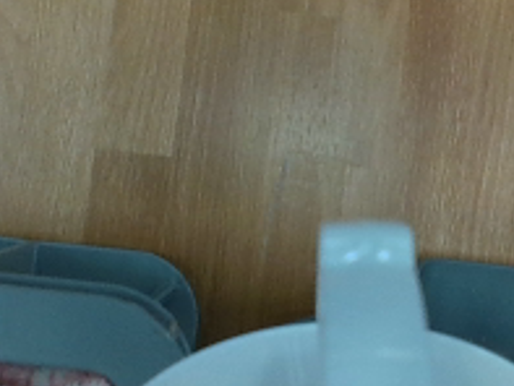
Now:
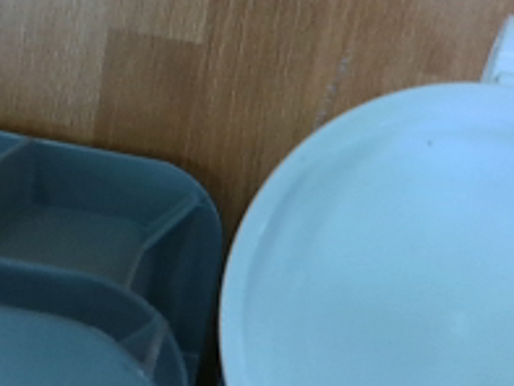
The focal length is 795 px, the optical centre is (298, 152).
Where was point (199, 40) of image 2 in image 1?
[169, 153]
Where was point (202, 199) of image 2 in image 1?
[179, 281]
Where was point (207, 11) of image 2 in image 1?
[175, 130]
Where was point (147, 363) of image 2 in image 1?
[171, 331]
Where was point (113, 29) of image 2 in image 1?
[98, 150]
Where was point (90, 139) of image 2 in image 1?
[80, 242]
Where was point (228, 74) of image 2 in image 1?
[194, 179]
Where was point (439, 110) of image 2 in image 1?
moved
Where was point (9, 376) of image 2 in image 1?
[69, 344]
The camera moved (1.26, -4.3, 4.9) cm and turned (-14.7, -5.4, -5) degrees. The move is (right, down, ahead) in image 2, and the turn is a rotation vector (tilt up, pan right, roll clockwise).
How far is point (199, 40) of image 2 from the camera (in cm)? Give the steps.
In image 1: (169, 153)
Lens distortion: small
Corrected for the turn = (169, 153) rotated by (14.7, 5.4, 5) degrees = (252, -63)
Disparity in y = -63 - 40 = -103 px
Pixels from centre = -63 - 152 = -215 px
Depth = (focal length * move down - pixels from centre * move ahead) / disparity = (795 * (-4.3) - (-215) * 4.9) / (-103) = (-3418.5 - (-1053.5)) / (-103) = -2365 / (-103) = 23.0 cm
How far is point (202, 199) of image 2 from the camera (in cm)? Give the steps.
In image 1: (179, 281)
Lens distortion: small
Corrected for the turn = (179, 281) rotated by (14.7, 5.4, 5) degrees = (254, 68)
Disparity in y = 68 - 199 = -131 px
Pixels from centre = 68 - 152 = -84 px
Depth = (focal length * move down - pixels from centre * move ahead) / disparity = (795 * (-4.3) - (-84) * 4.9) / (-131) = (-3418.5 - (-411.6)) / (-131) = -3006.9 / (-131) = 23.0 cm
